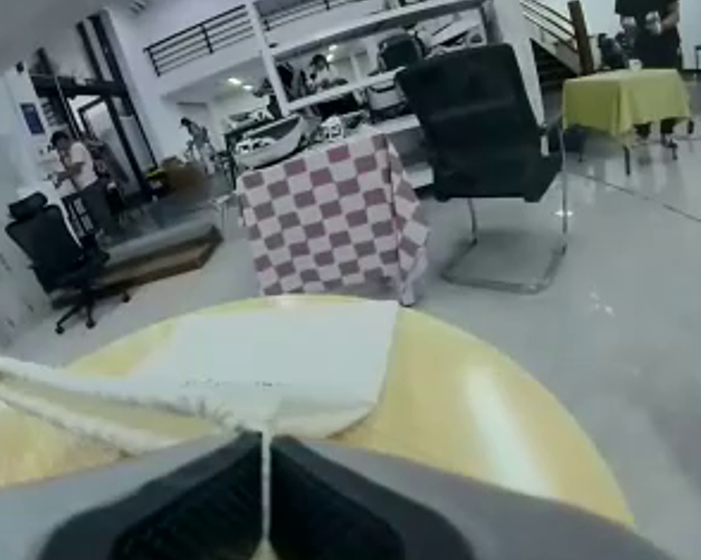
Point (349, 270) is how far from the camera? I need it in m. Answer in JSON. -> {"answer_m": 1.549}
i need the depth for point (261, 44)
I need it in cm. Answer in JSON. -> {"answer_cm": 221.1}
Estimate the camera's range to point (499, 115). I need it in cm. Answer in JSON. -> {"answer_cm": 125.5}
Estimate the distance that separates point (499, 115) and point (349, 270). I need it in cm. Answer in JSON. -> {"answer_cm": 84.1}
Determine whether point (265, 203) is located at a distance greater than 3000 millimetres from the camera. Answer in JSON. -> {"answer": false}
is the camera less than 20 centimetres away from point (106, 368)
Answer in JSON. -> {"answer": false}
